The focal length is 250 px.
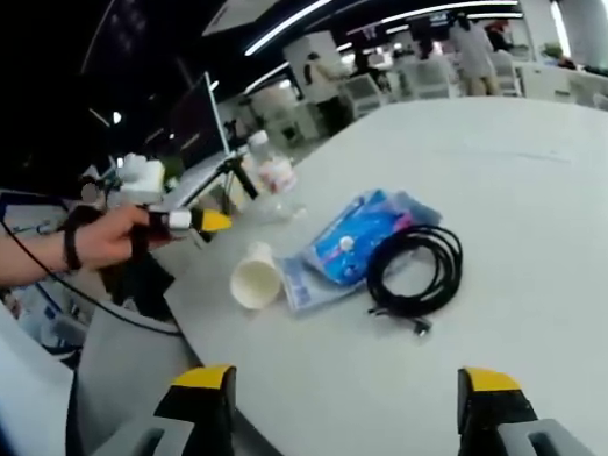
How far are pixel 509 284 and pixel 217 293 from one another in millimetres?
424

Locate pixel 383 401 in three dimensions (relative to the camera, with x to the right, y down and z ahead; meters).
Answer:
(0.060, 0.141, 0.156)

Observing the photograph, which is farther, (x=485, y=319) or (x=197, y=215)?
(x=197, y=215)

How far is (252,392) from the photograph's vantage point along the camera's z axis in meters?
0.219

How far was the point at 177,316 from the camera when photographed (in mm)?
413

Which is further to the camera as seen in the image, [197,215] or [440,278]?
[197,215]

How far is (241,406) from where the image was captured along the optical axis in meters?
0.208

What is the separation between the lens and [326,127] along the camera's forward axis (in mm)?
3616

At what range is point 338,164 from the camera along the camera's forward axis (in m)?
0.614

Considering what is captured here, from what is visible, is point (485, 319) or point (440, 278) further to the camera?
point (440, 278)

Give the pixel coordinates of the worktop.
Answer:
(560,219)

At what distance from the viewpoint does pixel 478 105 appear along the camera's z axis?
2.035 feet

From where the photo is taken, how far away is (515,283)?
169 millimetres

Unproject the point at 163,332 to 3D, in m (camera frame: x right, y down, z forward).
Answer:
(-0.254, 0.170, 0.353)

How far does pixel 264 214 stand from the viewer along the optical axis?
22.42 inches

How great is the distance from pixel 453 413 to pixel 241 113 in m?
5.090

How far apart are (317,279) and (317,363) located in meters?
0.107

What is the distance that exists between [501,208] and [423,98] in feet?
9.088
